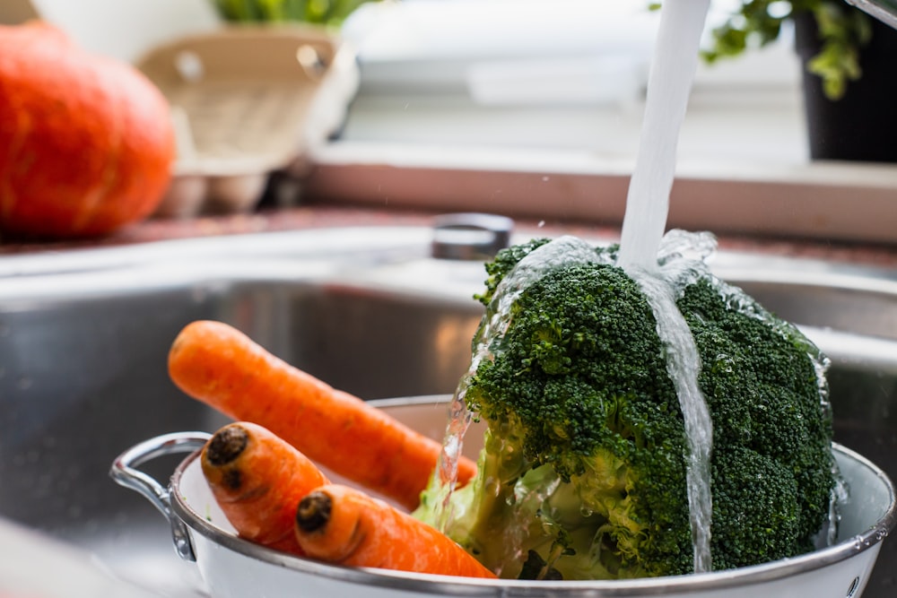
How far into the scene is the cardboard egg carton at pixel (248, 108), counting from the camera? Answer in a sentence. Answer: The distance from the camera to the cardboard egg carton at pixel (248, 108) is 127.6 cm.
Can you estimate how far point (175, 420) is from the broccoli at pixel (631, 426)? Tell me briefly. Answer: Straight-line distance, the broccoli at pixel (631, 426) to point (175, 420): 43.4 cm.
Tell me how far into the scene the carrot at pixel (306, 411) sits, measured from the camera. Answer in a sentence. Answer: The carrot at pixel (306, 411) appears at a camera distance of 62.9 cm.
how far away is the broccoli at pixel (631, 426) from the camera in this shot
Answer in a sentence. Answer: From the lens, the broccoli at pixel (631, 426) is about 51.3 cm away.
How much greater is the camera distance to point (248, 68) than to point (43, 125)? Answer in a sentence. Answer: Subtracting the depth of point (43, 125) from that of point (248, 68) gives 36.2 cm.
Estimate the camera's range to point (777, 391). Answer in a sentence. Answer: Point (777, 391) lies at roughly 55.0 cm from the camera.
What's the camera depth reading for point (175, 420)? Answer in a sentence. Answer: The depth at point (175, 420) is 88.2 cm.
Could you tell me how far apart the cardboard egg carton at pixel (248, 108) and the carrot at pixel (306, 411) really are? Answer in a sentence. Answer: The cardboard egg carton at pixel (248, 108) and the carrot at pixel (306, 411) sit about 69.1 cm from each other.
